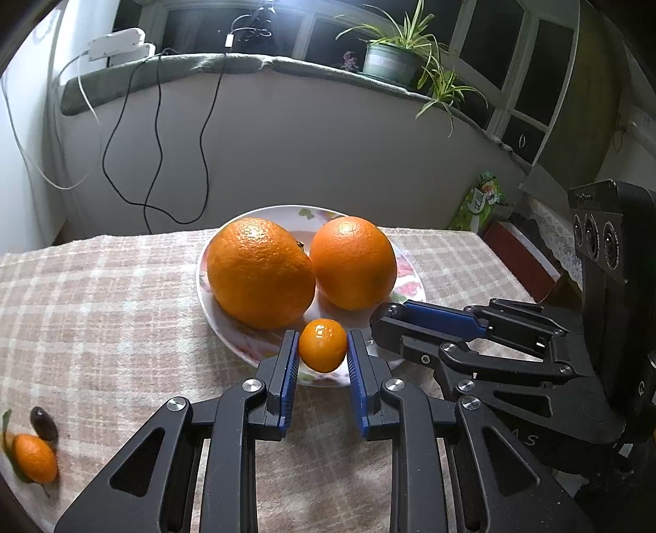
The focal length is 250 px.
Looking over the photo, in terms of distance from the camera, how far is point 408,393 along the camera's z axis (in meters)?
0.074

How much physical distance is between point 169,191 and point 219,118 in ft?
0.584

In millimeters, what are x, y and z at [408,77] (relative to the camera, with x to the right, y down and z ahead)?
(208, -478, 454)

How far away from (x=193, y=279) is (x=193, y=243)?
4.9cm

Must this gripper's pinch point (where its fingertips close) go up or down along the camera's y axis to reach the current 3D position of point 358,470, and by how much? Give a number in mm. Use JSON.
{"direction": "down", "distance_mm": 86}

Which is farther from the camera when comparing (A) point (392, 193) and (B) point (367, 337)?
(A) point (392, 193)

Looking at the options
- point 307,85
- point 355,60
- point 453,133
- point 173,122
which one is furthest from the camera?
point 355,60

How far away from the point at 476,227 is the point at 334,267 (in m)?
0.792

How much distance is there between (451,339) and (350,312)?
100mm

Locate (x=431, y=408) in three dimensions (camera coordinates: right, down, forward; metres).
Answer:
(0.037, 0.046, 0.072)

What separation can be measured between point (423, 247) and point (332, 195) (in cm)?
33.9

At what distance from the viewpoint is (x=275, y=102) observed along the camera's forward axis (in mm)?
393

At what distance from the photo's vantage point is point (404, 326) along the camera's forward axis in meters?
0.128

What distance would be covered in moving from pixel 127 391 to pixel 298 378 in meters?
0.118

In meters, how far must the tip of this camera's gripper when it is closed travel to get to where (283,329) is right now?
0.044

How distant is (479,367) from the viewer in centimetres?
8.5

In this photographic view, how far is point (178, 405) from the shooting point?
6.5cm

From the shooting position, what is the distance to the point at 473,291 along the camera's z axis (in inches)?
10.95

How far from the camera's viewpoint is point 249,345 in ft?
0.451

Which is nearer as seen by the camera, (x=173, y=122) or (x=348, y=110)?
(x=173, y=122)

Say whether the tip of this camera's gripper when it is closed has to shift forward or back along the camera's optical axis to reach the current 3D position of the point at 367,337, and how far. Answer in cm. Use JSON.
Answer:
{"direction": "forward", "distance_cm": 5.0}

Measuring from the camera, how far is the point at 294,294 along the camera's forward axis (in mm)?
140

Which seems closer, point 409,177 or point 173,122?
point 173,122

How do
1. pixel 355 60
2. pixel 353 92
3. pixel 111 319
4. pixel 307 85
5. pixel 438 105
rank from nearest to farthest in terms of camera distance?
pixel 111 319, pixel 307 85, pixel 353 92, pixel 438 105, pixel 355 60

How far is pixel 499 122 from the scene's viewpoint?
1373mm

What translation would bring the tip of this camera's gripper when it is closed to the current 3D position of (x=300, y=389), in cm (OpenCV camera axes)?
(-1.5, 4.2, 2.3)

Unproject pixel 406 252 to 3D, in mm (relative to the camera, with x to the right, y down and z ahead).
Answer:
(101, -25, 298)
